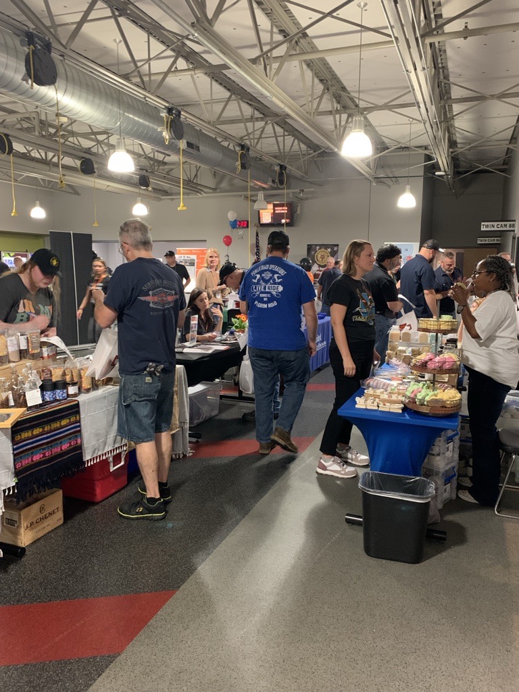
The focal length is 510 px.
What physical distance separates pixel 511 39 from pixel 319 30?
6.80ft

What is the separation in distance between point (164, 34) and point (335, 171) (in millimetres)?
7428

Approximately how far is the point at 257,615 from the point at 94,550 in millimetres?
972

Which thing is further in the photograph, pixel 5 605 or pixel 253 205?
pixel 253 205

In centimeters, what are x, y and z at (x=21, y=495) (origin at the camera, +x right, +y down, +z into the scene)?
(-115, 72, 249)

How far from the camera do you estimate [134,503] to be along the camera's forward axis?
3008 millimetres

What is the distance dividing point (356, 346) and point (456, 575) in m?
1.47

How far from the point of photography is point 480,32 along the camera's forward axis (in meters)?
4.75

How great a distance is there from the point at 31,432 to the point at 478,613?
85.6 inches

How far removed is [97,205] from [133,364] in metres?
13.5

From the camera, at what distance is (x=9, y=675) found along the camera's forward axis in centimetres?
182

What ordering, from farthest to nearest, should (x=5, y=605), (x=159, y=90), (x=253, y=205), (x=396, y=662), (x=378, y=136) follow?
(x=253, y=205), (x=378, y=136), (x=159, y=90), (x=5, y=605), (x=396, y=662)

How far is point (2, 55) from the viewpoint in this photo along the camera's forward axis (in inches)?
174

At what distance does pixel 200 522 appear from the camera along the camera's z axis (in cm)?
292

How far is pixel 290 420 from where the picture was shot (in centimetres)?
390

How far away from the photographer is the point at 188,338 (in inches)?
189

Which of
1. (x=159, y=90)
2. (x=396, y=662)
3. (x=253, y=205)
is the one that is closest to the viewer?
(x=396, y=662)

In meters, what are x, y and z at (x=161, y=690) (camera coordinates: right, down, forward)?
(-0.33, 1.17, 1.75)

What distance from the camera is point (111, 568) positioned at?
2465 millimetres

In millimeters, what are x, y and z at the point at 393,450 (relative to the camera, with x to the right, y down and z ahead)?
(697, 542, 2672)

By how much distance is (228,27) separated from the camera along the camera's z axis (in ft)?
18.0

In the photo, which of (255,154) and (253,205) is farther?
(253,205)

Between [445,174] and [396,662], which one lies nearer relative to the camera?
[396,662]
